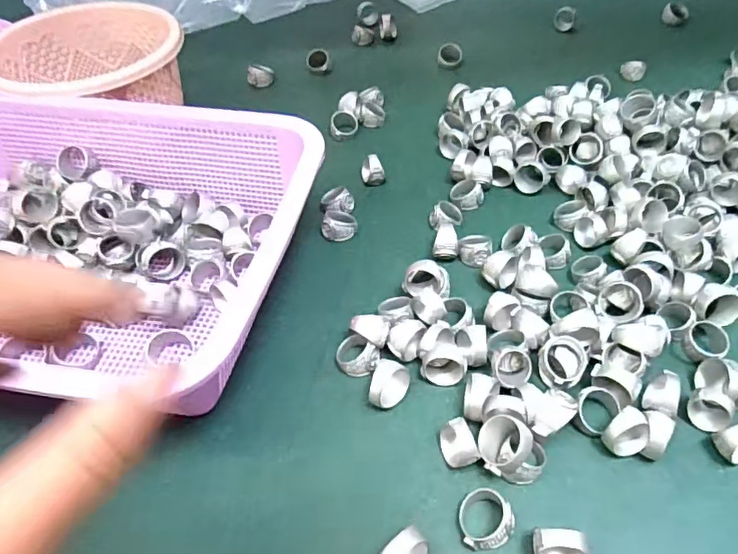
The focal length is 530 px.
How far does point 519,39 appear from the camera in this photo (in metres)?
0.596

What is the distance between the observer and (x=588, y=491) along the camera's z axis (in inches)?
10.79

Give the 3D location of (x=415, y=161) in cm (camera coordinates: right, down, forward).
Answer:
(4.3, -10.3, 46.8)

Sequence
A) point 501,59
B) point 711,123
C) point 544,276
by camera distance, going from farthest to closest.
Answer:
1. point 501,59
2. point 711,123
3. point 544,276

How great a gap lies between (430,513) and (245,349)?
0.502 feet

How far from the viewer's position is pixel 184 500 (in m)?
0.286

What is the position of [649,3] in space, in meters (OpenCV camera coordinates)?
(0.352, -0.343, 0.630)

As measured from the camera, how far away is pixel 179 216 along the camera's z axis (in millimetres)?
420

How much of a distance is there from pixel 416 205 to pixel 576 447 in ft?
0.735

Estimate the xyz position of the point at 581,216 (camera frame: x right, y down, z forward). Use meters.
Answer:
(0.157, -0.045, 0.378)

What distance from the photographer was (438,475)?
0.938ft

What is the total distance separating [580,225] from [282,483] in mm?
270

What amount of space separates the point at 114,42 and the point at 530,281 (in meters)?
0.449

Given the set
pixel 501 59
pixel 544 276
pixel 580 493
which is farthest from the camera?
pixel 501 59

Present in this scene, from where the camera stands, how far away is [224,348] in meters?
0.259

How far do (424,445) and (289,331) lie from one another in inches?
4.63

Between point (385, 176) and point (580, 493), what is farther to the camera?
point (385, 176)

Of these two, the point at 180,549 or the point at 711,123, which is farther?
the point at 711,123

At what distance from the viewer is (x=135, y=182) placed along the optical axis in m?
0.424

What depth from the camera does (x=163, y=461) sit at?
30.0 cm

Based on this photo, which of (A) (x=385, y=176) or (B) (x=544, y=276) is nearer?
(B) (x=544, y=276)

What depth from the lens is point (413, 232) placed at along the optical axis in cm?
41.0

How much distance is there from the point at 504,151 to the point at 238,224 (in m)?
0.216
